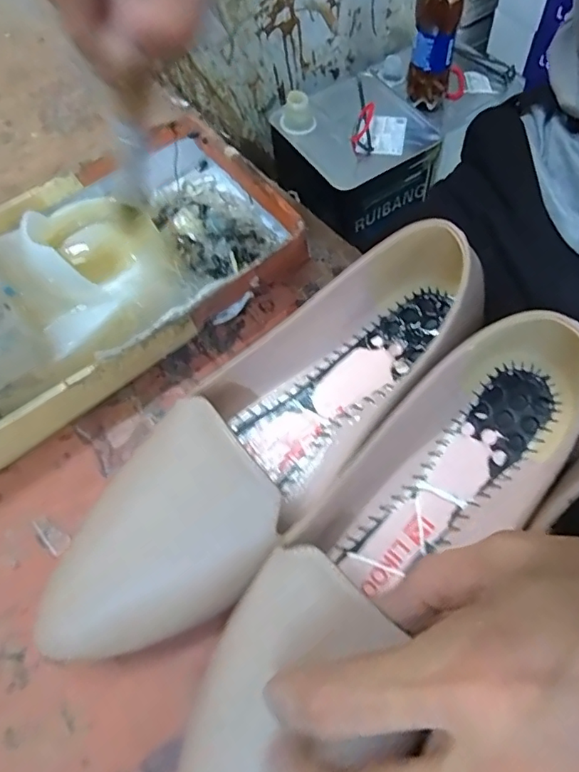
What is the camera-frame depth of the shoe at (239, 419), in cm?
25.8
